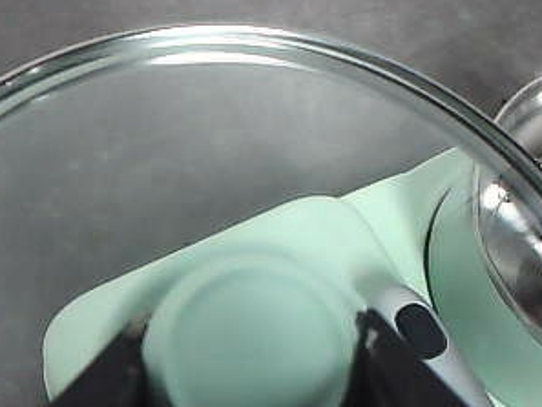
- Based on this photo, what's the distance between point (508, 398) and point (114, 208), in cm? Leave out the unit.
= 23.9
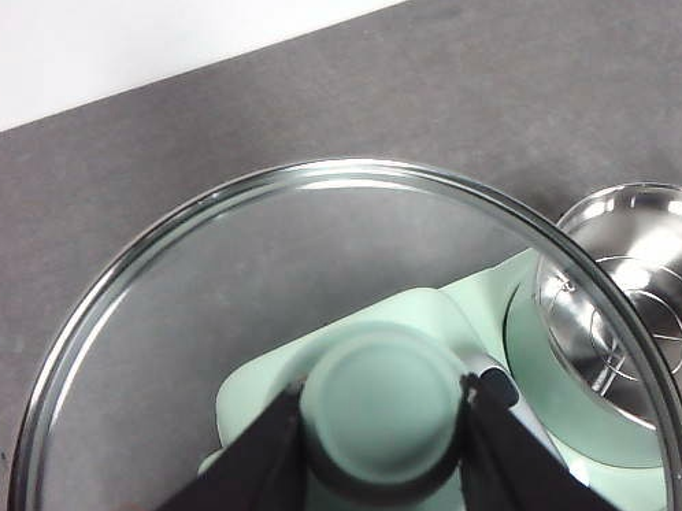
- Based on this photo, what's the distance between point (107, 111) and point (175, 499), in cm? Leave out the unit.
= 54.7
